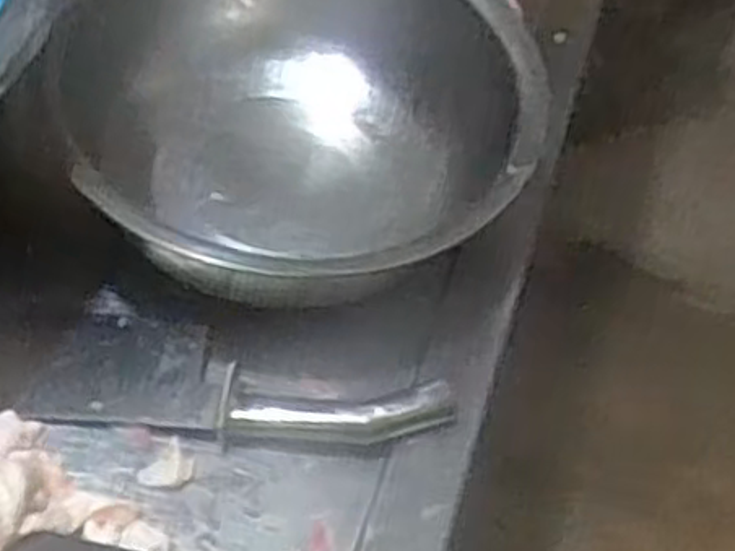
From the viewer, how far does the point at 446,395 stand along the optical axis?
69.1 centimetres

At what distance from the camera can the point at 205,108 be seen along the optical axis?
0.876 meters

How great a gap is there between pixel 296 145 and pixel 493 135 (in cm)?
15.4

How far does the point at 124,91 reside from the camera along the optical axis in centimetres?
80.6

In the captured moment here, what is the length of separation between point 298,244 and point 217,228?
6.3cm

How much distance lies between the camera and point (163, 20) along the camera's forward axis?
0.845m

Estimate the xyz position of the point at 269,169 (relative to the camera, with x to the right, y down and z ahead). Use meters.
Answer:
(-0.080, -0.083, 0.859)

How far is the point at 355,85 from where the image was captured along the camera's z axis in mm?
876

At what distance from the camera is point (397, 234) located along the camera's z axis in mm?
825

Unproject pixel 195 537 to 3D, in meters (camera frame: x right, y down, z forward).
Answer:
(-0.106, 0.162, 0.641)

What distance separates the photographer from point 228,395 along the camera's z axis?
26.82 inches

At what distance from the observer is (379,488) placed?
2.222ft

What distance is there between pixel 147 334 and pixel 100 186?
0.384 ft

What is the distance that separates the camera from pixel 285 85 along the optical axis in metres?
0.881

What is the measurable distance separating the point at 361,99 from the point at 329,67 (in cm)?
3.7

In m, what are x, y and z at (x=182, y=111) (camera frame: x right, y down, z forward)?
(-0.149, -0.131, 0.863)

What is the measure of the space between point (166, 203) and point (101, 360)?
140 mm

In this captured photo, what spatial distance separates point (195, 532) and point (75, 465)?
0.090 meters
